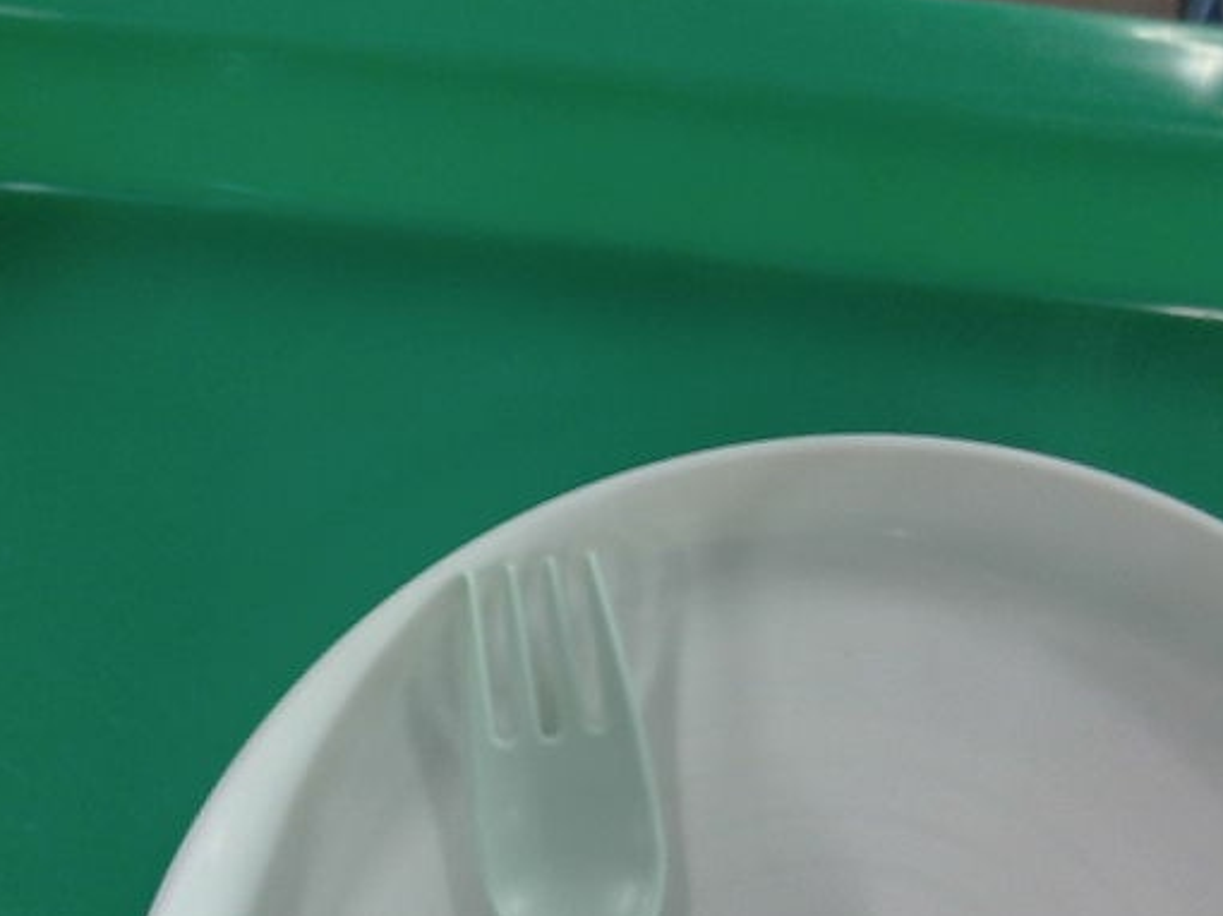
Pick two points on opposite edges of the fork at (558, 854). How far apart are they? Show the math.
Actual size ≈ 2.5 cm
Edge pixels: (480, 866), (662, 840)
Apparent size = √((662 − 480)² + (866 − 840)²) = 184 px
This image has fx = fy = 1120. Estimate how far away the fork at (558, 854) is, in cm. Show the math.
Depth = focal length × actual size ÷ apparent size = 1120 × 2.5 ÷ 184 = 15.2 cm
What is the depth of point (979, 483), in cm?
14.2
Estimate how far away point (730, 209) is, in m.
0.145
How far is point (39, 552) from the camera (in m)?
0.156
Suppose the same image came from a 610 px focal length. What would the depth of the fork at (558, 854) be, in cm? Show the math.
Depth = focal length × actual size ÷ apparent size = 610 × 2.5 ÷ 184 = 8.3 cm
